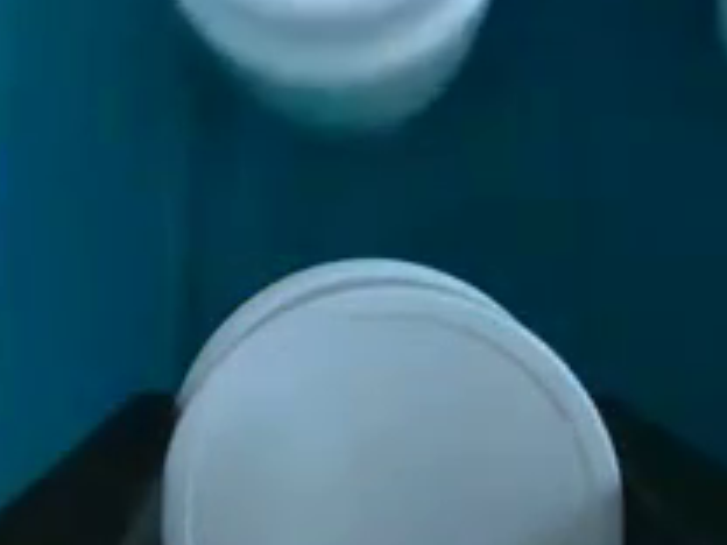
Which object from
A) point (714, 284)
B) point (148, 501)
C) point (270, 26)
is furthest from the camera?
point (714, 284)

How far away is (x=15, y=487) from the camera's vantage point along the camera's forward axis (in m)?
0.115

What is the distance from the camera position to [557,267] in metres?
0.176

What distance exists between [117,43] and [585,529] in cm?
8.6

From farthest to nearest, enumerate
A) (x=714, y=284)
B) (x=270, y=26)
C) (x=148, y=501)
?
1. (x=714, y=284)
2. (x=270, y=26)
3. (x=148, y=501)

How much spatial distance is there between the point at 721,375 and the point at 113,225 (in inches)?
3.68

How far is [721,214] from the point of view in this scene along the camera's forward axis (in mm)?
176

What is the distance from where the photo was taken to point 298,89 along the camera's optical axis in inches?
5.50

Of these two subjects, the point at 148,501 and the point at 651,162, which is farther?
the point at 651,162

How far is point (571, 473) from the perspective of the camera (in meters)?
0.089

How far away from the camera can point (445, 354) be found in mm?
91

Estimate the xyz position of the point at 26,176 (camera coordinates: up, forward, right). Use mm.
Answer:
(10, 115, -35)

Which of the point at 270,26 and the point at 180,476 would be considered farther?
the point at 270,26

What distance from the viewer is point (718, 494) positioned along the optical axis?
8.3 cm

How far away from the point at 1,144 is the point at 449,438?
5.3 centimetres

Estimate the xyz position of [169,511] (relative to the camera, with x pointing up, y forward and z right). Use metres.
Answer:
(-0.019, 0.090, -0.016)

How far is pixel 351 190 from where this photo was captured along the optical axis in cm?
17.6

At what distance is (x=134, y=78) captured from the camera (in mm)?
149

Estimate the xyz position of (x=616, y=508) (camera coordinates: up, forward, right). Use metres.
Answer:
(-0.018, 0.087, 0.019)

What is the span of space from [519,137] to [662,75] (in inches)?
0.93

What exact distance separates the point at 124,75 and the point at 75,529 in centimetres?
8.2

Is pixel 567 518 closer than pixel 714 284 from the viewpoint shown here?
Yes
